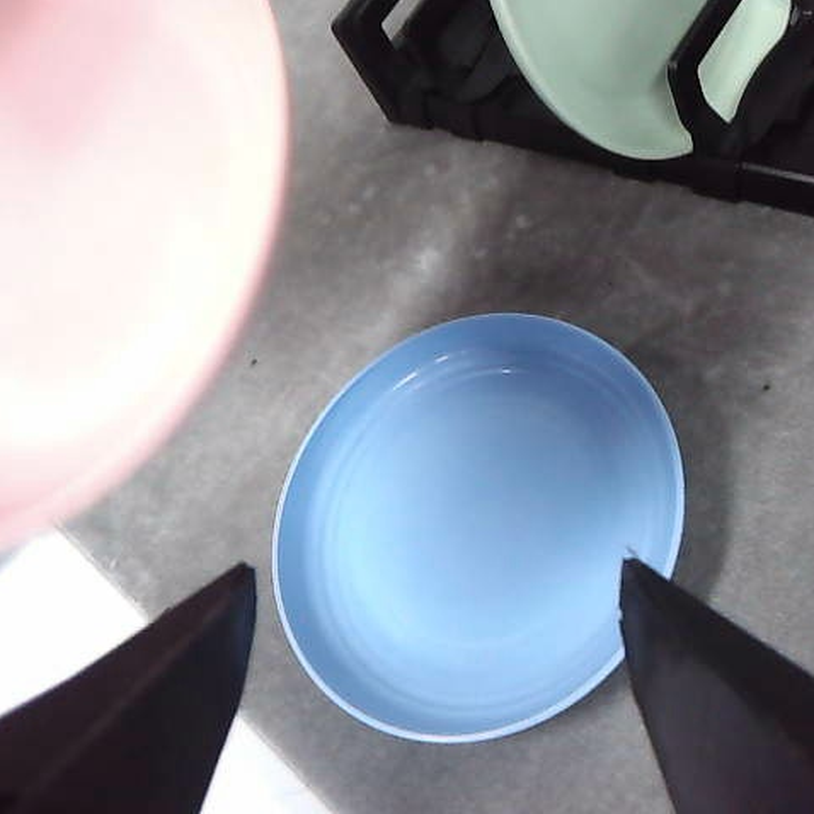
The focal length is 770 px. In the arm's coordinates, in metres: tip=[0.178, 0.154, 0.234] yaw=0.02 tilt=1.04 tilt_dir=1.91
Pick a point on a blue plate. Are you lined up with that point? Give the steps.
Blue plate: at (472, 491)
Where the gripper would land if it went straight down: (704, 776)
Offset right in the image ≈ -0.082 m
Offset up in the image ≈ 0.125 m
Image right, in the arm's axes = (cos(yaw), sin(yaw)) = (cos(0.02), sin(0.02)) = (1.000, 0.020)
Image up, in the arm's axes = (-sin(yaw), cos(yaw)) = (-0.020, 1.000)
Move = offset right × image right + offset up × image up = -0.082 × (1.000, 0.020) + 0.125 × (-0.020, 1.000) = (-0.085, 0.123) m
Target = tip + move = (0.178, 0.154) + (-0.085, 0.123) = (0.093, 0.277) m
Length of the move = √((-0.085)² + 0.123²) = 0.150 m
Lined up (within 0.02 m)? 0.150 ≥ 0.02, so no
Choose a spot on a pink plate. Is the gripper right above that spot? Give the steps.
Pink plate: at (85, 149)
Where the gripper would land if it went straight down: (704, 776)
Offset right in the image ≈ -0.118 m
Offset up in the image ≈ 0.156 m
Image right, in the arm's axes = (cos(yaw), sin(yaw)) = (cos(0.02), sin(0.02)) = (1.000, 0.020)
Image up, in the arm's axes = (-sin(yaw), cos(yaw)) = (-0.020, 1.000)
Move = offset right × image right + offset up × image up = -0.118 × (1.000, 0.020) + 0.156 × (-0.020, 1.000) = (-0.121, 0.154) m
Target = tip + move = (0.178, 0.154) + (-0.121, 0.154) = (0.057, 0.308) m
Length of the move = √((-0.121)² + 0.154²) = 0.196 m
Lined up (within 0.02 m)? 0.196 ≥ 0.02, so no
